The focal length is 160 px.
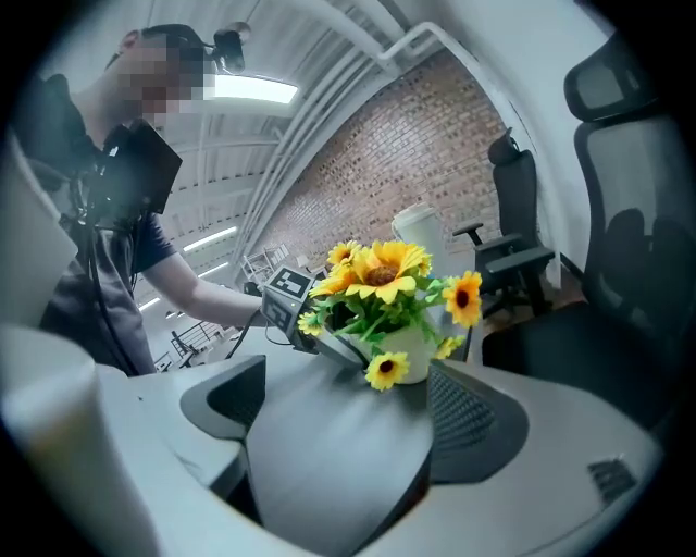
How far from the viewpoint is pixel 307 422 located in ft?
0.59

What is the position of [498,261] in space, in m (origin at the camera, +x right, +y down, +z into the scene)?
(0.486, -0.048, 0.411)

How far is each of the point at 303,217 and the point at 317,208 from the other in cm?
42.0

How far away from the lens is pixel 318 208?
2.57 m

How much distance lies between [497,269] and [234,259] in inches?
263.86

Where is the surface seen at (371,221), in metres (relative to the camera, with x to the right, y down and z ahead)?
(0.334, -0.729, 2.091)

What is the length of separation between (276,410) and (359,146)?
2342 millimetres

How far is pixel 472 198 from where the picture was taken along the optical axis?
1255 millimetres

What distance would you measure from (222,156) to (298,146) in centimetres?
114.2

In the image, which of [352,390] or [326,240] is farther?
[326,240]

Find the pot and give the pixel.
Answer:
(413, 354)

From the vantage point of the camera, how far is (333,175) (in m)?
2.10

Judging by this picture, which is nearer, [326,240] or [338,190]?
[338,190]

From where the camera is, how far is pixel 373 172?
1.75 meters

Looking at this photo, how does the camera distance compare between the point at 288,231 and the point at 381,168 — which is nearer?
the point at 381,168

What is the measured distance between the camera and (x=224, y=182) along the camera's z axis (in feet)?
7.27

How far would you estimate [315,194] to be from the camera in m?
2.46

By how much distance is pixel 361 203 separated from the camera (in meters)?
2.06
